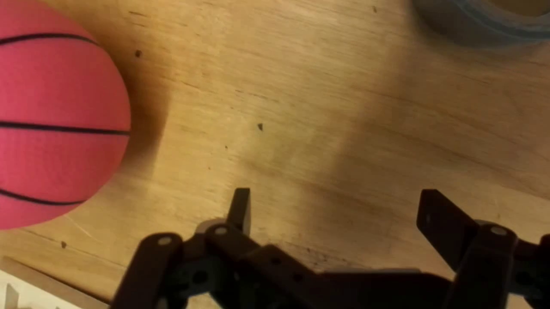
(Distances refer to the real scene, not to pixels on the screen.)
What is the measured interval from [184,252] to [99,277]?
7.91 inches

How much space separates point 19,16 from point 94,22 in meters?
0.077

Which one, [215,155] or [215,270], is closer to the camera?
[215,270]

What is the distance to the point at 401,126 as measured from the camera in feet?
0.624

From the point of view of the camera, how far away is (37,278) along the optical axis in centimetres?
26.2

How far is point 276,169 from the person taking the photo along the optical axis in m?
0.211

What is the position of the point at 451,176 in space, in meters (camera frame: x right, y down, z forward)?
(0.107, 0.012, 0.193)

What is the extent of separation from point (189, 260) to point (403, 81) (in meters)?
0.151

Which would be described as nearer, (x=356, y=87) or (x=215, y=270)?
(x=215, y=270)

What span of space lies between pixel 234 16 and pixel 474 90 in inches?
5.75

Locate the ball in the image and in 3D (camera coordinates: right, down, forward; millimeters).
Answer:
(55, 116), at (-98, -18, 140)

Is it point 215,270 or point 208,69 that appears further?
point 208,69

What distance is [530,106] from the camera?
17.6 cm

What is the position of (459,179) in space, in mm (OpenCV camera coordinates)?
(111, 14, 192)

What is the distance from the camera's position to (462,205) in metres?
0.196

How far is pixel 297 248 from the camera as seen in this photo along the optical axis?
223mm

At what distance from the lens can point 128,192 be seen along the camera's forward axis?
23.5cm

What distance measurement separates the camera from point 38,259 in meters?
0.268
